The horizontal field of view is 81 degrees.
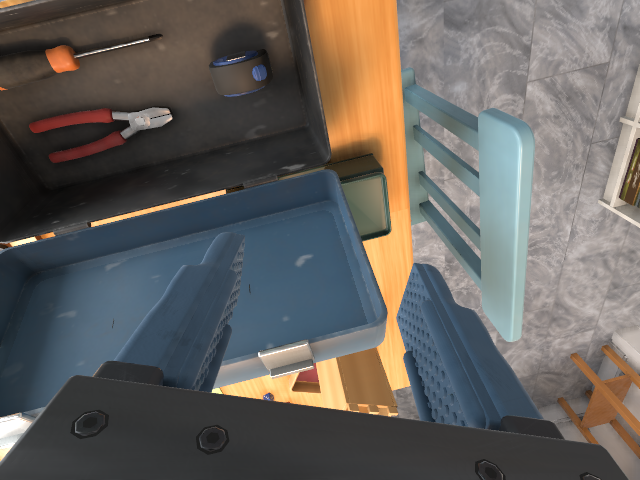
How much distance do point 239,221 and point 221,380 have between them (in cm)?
20.5

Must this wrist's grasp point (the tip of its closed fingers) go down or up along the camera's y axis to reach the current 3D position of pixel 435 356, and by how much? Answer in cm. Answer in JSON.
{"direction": "down", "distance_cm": 2.0}

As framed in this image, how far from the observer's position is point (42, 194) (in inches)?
20.01

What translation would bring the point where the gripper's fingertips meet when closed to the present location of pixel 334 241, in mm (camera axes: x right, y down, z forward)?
(15, -14, 275)

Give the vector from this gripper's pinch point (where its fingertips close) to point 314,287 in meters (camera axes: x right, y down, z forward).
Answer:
(-0.008, 0.034, 0.239)

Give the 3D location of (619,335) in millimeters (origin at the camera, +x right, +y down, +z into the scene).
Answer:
(1763, 562, 2193)

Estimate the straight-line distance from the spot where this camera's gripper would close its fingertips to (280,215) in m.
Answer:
0.319

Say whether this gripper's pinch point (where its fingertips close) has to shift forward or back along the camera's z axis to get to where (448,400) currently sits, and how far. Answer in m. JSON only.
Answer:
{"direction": "back", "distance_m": 0.053}

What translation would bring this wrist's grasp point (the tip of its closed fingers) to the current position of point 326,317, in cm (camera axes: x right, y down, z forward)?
(0.5, 6.1, 21.4)

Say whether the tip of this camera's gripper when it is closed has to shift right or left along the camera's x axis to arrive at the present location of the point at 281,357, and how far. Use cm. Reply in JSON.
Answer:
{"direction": "left", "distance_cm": 3.2}

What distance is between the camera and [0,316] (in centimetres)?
40.6

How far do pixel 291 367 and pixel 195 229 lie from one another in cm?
23.4

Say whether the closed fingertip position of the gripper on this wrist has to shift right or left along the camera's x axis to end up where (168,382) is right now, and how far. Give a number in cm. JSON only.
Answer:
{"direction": "left", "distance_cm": 3.3}

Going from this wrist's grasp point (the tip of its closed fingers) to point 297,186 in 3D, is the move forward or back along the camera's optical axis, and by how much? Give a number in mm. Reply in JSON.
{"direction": "forward", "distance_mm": 288}

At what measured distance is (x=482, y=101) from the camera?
1.330m

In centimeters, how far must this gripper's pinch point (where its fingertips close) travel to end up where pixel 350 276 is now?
24.4

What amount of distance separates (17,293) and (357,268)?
1.303 ft

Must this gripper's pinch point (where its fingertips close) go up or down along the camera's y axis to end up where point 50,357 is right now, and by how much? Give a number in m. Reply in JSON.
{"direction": "down", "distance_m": 0.105}

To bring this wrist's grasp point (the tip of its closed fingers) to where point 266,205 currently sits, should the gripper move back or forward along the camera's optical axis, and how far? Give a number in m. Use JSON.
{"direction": "forward", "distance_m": 0.300}

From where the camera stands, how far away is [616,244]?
1.829 meters
